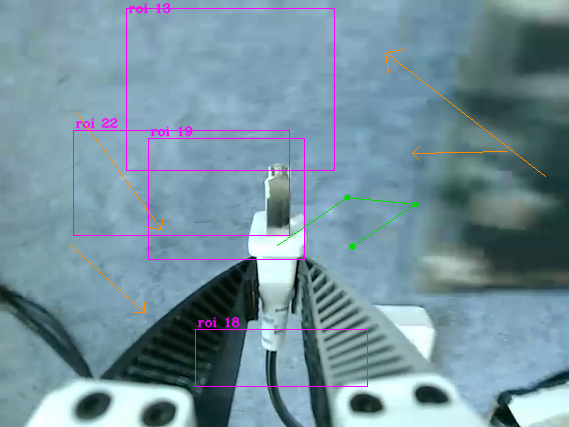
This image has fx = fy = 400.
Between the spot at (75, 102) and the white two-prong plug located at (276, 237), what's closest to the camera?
Should be the white two-prong plug located at (276, 237).
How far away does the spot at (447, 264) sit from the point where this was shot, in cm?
20.2 centimeters from the camera.
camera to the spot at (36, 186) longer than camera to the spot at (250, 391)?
No.
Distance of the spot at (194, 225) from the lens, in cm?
That's 19.5 centimeters.
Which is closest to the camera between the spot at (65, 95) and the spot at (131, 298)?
I'd say the spot at (65, 95).
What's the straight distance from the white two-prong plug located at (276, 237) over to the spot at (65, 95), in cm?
About 12.1 centimeters, straight-line.
